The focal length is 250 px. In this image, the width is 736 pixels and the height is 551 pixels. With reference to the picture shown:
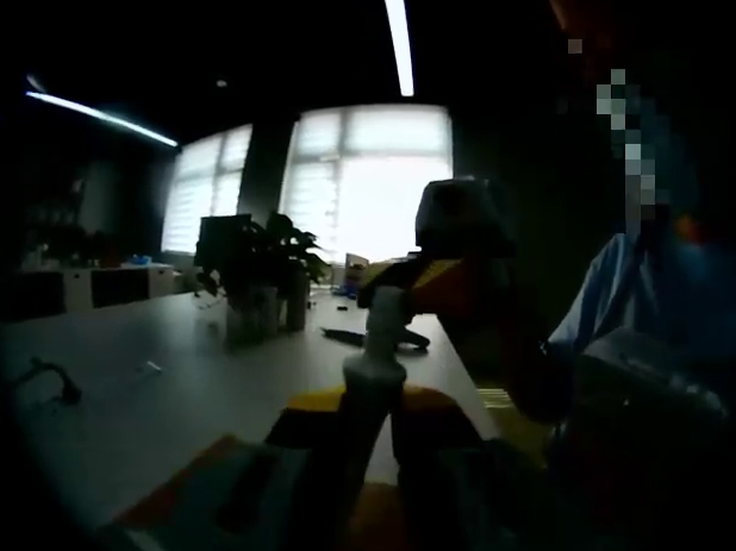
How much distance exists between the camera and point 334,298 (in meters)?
1.367

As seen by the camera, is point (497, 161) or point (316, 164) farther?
point (316, 164)

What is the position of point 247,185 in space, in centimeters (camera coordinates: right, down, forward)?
(-148.8, -110.9, 267.2)

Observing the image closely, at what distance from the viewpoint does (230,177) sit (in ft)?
8.995

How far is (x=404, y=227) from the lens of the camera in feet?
7.914

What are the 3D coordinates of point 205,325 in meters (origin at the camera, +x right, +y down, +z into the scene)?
(-0.470, 0.144, 0.601)

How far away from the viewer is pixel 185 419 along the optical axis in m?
0.218

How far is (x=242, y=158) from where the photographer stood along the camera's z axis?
2.696 meters

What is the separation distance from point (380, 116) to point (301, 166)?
1.061 metres

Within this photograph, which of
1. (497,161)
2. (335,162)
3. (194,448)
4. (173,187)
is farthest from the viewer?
(173,187)

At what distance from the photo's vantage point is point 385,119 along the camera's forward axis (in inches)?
94.23

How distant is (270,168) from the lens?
2604mm

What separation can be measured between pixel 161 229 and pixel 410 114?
4.116 metres

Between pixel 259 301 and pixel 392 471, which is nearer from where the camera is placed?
pixel 392 471

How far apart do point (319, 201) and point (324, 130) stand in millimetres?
898

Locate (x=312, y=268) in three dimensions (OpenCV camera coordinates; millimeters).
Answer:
(-190, -25, 845)

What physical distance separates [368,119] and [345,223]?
4.087 feet

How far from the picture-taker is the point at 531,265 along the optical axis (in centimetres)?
208.1

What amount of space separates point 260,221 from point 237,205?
45.2cm

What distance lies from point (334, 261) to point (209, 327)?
6.536 feet

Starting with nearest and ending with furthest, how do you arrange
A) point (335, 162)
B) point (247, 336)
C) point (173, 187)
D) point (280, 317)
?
point (247, 336), point (280, 317), point (335, 162), point (173, 187)

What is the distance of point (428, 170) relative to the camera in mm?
2340

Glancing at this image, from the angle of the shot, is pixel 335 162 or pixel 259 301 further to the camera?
pixel 335 162
